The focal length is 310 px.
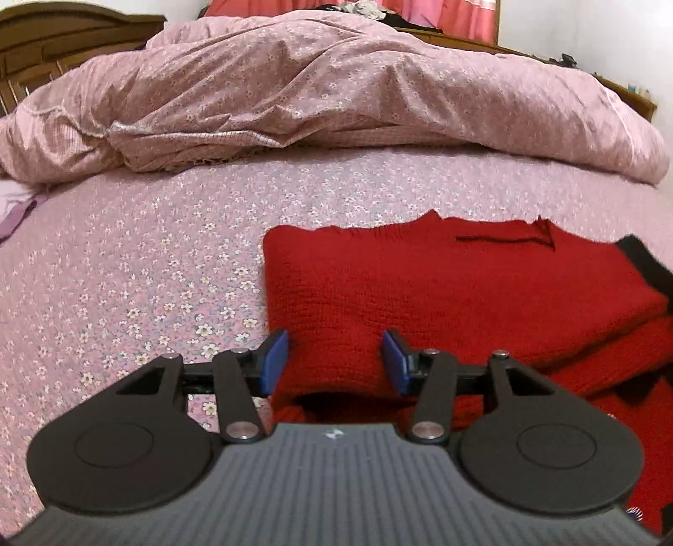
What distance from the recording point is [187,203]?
35.5cm

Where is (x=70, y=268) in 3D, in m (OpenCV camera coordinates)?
(-0.296, 0.004, 0.258)

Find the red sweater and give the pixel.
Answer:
(420, 294)

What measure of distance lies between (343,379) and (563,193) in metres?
0.472

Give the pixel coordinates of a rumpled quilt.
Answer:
(336, 84)

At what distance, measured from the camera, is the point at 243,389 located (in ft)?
0.254

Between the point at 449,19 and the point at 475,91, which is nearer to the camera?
the point at 475,91

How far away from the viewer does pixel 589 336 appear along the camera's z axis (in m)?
0.152

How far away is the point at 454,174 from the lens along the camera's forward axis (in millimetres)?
415

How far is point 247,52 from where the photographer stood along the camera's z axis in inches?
15.28

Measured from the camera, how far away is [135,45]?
1069 millimetres

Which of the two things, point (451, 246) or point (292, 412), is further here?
point (451, 246)

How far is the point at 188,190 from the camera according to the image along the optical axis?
385mm

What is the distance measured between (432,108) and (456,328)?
1.304ft

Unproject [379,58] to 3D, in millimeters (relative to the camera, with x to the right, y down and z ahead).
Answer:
(67, -318, 407)

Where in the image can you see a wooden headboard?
(63, 33)

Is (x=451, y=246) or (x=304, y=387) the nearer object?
(x=304, y=387)

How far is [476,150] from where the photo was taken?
1.623 feet

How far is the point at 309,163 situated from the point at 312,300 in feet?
1.031

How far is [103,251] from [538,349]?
405 mm
